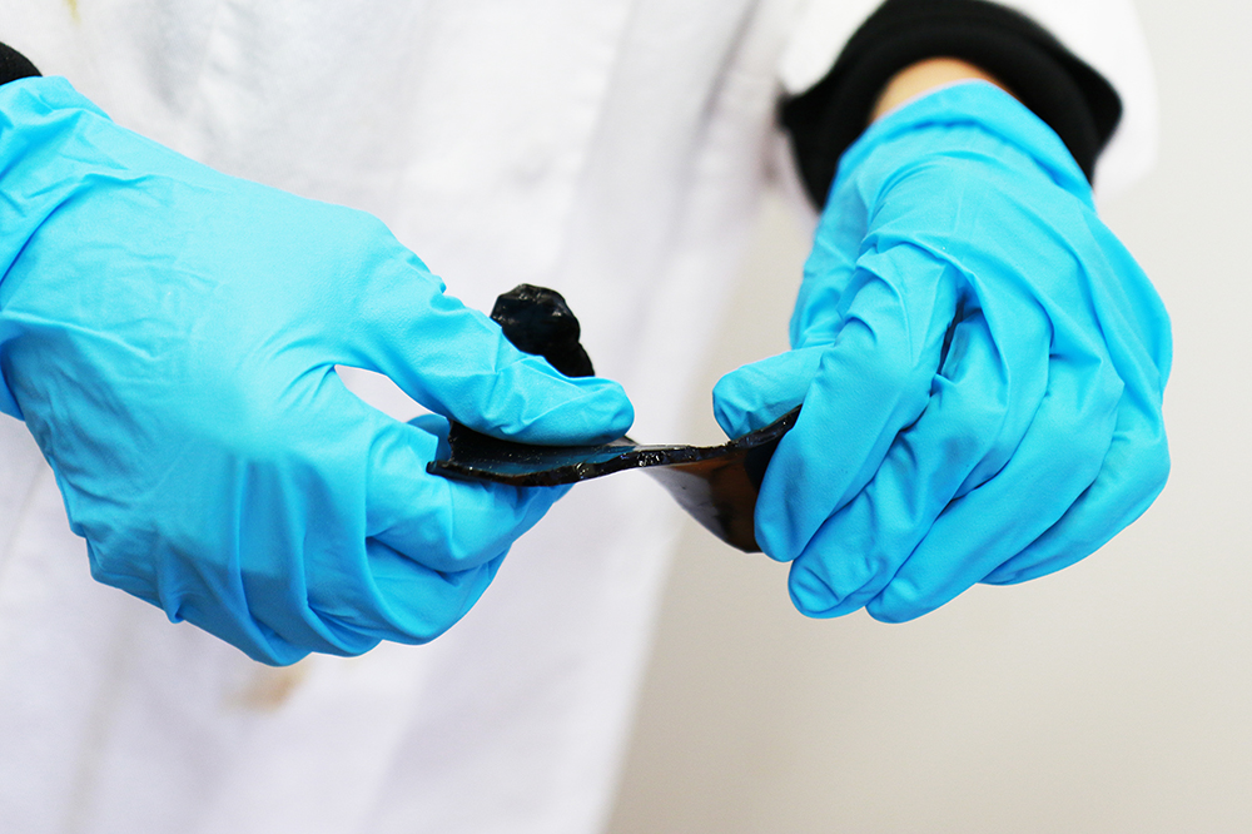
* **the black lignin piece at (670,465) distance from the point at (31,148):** 18 cm
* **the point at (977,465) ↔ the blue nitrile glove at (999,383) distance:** 2 cm
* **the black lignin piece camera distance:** 31 cm
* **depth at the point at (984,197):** 36 cm
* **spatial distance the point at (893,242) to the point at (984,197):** 3 cm
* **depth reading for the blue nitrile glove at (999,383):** 33 cm
